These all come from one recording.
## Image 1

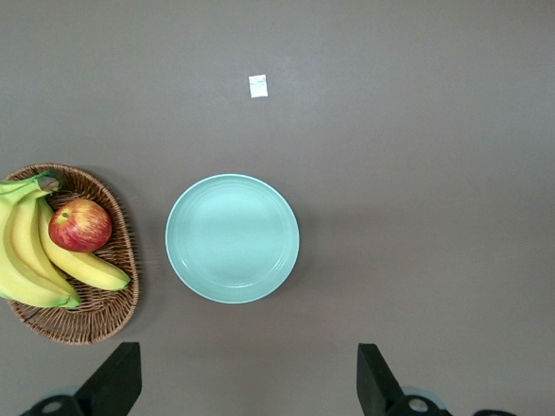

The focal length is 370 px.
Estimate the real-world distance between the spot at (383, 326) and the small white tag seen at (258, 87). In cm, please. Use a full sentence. Going straight from the spot at (383, 326) to the small white tag seen at (258, 87) covers 42.0 centimeters.
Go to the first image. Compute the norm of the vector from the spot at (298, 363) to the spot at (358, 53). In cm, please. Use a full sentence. The spot at (298, 363) and the spot at (358, 53) sit about 49.0 centimeters from each other.
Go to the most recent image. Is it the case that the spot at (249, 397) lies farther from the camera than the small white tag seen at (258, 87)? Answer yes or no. yes
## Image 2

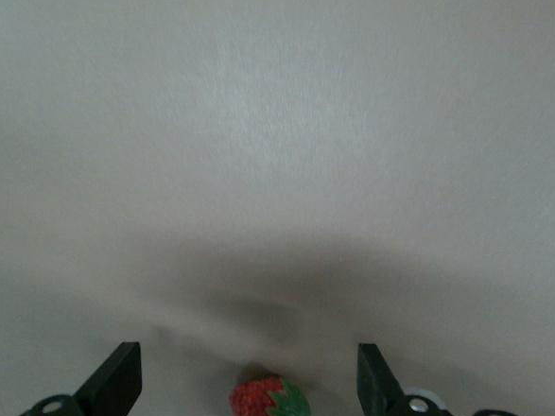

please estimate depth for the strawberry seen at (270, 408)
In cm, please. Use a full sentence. In camera coordinates, the strawberry seen at (270, 408) has a depth of 15.3 centimeters.
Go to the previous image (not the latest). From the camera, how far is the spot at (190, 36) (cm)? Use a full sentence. The spot at (190, 36) is at a depth of 51.1 centimeters.
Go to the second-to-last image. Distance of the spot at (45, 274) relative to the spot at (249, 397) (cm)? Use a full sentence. A string stretched from the spot at (249, 397) to the spot at (45, 274) would measure 37.6 centimeters.
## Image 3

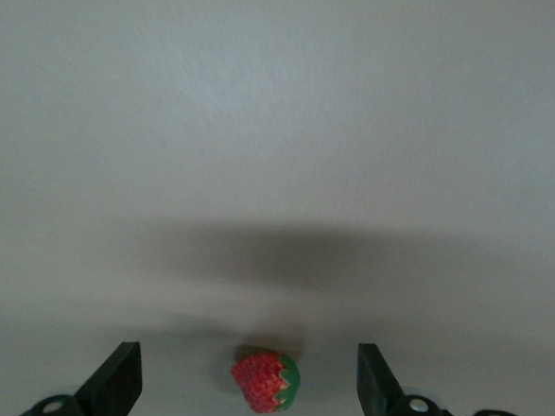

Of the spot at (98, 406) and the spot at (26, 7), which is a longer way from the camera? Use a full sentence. Depth comparison of the spot at (98, 406) and the spot at (26, 7): the farther is the spot at (26, 7).
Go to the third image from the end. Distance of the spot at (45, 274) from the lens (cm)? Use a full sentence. The distance between the lens and the spot at (45, 274) is 49.8 centimeters.
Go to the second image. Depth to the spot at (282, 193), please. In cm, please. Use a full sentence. The camera is separated from the spot at (282, 193) by 17.3 centimeters.
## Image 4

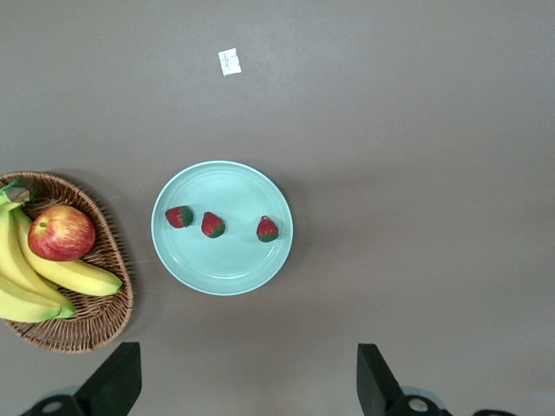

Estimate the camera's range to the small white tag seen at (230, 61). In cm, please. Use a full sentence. From where the picture was taken, the small white tag seen at (230, 61) is about 47.9 centimeters away.
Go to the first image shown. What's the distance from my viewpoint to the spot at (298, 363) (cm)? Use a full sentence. The camera sees the spot at (298, 363) at a depth of 60.3 centimeters.
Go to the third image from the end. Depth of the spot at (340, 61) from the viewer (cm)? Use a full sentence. The estimated depth of the spot at (340, 61) from the camera is 16.8 centimeters.
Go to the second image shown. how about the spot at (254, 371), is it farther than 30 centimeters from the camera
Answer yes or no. no
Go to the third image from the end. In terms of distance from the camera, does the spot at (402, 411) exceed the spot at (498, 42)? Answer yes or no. no
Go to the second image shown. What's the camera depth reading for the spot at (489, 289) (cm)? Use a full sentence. The distance between the lens and the spot at (489, 289) is 17.0 centimeters.
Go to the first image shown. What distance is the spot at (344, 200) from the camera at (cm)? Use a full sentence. The range from the camera to the spot at (344, 200) is 55.6 centimeters.
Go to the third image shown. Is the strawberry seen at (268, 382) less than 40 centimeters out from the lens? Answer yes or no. yes
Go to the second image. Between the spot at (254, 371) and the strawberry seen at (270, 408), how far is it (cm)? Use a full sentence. In the real scene, the strawberry seen at (270, 408) and the spot at (254, 371) are separated by 2.6 centimeters, point to point.
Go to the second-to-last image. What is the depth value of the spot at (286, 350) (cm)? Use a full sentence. The camera depth at the spot at (286, 350) is 21.2 centimeters.
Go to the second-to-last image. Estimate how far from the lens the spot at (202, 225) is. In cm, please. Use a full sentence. The camera sees the spot at (202, 225) at a depth of 20.2 centimeters.
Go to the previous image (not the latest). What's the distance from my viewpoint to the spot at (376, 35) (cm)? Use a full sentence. The spot at (376, 35) is at a depth of 19.2 centimeters.
